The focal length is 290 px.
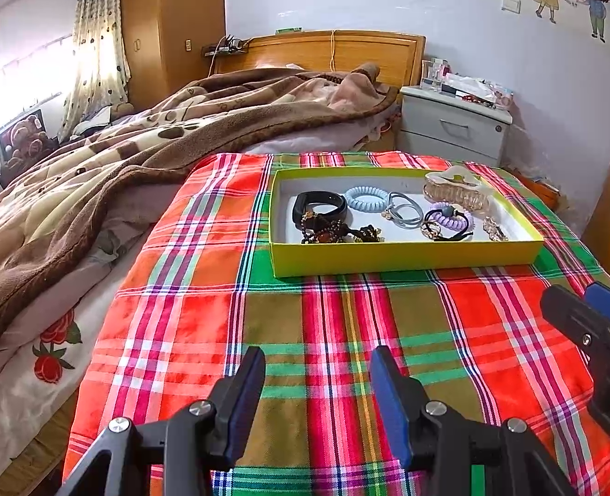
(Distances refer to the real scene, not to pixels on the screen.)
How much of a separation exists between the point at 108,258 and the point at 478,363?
507 mm

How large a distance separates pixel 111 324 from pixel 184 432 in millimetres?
183

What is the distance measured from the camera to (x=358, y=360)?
0.562ft

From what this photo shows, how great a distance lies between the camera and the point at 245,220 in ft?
0.981

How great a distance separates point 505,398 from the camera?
13.3cm

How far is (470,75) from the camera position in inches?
39.58

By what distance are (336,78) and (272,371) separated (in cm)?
118.6

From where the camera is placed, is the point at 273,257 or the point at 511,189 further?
the point at 511,189

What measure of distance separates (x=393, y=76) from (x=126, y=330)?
1421 mm

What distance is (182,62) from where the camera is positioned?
153.4 centimetres

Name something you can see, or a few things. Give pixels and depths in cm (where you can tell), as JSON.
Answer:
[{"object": "purple coil tie", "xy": [452, 220]}, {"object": "shallow yellow tray", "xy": [404, 257], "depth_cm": 22.2}, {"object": "black band", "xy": [318, 205]}, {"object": "brown patterned blanket", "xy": [104, 170]}, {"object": "plaid cloth", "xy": [344, 331], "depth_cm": 18.9}, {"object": "light blue coil tie", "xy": [364, 197]}]

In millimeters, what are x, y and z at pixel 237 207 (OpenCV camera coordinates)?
(-78, -48, 323)

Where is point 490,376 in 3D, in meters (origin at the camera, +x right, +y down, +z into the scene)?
(0.126, 0.084, 0.149)

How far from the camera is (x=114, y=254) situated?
0.404 metres

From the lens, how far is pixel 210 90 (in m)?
1.242

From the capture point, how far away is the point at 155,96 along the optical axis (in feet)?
5.479

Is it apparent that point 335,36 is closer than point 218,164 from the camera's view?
No

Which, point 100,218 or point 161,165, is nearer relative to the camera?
point 100,218
